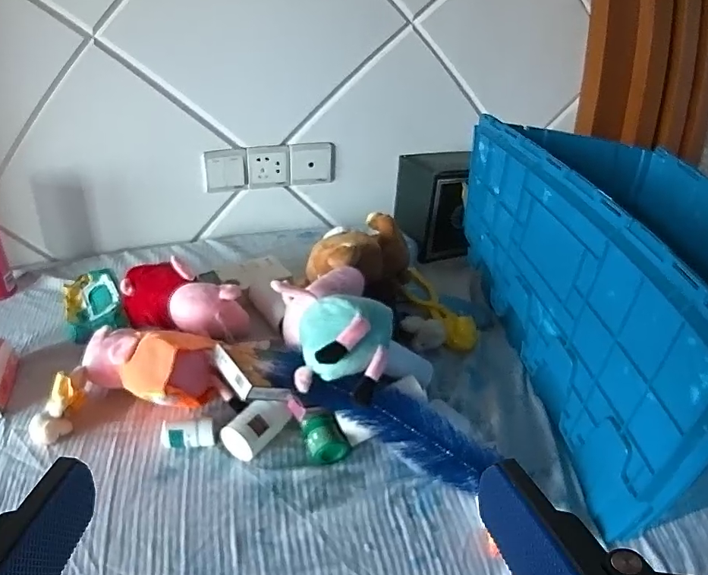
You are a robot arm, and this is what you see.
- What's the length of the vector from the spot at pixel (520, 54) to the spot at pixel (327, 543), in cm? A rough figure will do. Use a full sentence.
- The direct distance between the spot at pixel (520, 54) and the spot at pixel (327, 543) works out to 100 centimeters.
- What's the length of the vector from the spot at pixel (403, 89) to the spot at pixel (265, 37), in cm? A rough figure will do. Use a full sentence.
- The direct distance between the spot at pixel (403, 89) and the spot at pixel (265, 37) works out to 29 centimeters.
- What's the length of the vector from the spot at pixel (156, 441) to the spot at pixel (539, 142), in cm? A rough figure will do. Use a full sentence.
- The direct distance between the spot at pixel (156, 441) and the spot at pixel (539, 142) works out to 71 centimeters.
